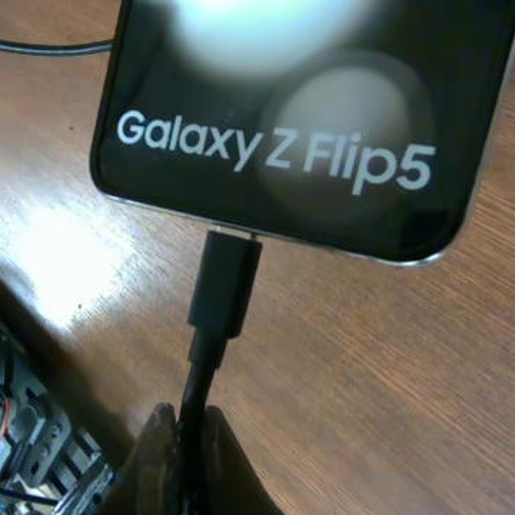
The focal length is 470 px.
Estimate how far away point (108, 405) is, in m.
0.344
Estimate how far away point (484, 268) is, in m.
0.231
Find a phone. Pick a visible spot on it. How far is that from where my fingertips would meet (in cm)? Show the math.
Where the fingertips would meet: at (193, 426), depth: about 9.5 cm
Phone: at (295, 120), depth: about 8.3 cm
Ahead = object depth - fingertip depth = 8.3 - 9.5 = -1.2 cm
Right of the fingertips: about 1.8 cm
Down from the fingertips: about -5.9 cm
Total distance = sqrt(ahead^2 + right^2 + down^2) = sqrt((-1.2)^2 + 1.8^2 + (-5.9)^2) = 6.3 cm
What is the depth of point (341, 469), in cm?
25.5
